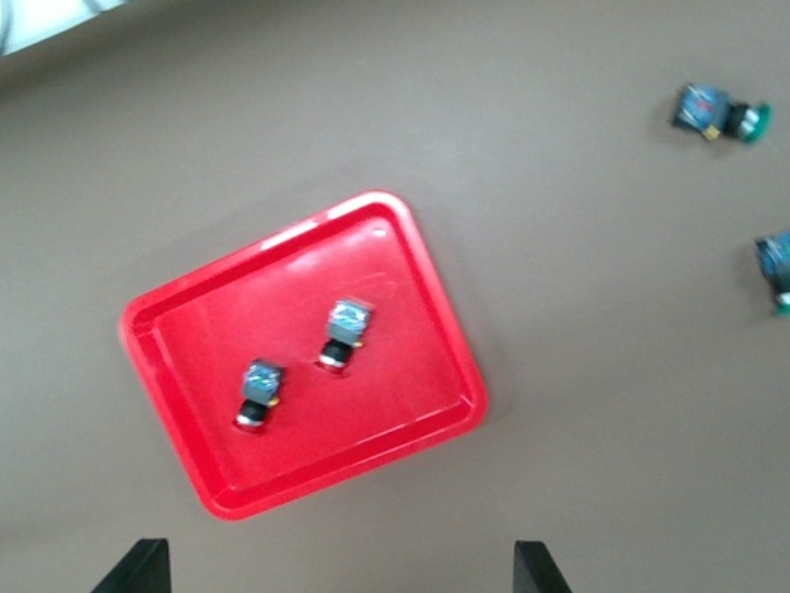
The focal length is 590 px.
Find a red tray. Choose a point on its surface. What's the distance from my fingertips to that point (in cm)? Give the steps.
Where the fingertips would meet: at (344, 553), depth ≈ 16.4 cm
Red tray: at (411, 393), depth ≈ 62.9 cm
Forward = object depth − fingertip depth = 62.9 − 16.4 = 46.5 cm
Right of the fingertips ≈ 4.3 cm
Down from the fingertips ≈ 0.3 cm
Distance = √(forward² + right² + down²) = √(46.5² + 4.3² + 0.3²) = 46.7 cm
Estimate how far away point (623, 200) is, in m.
0.587
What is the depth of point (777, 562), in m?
0.625
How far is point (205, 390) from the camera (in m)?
0.648
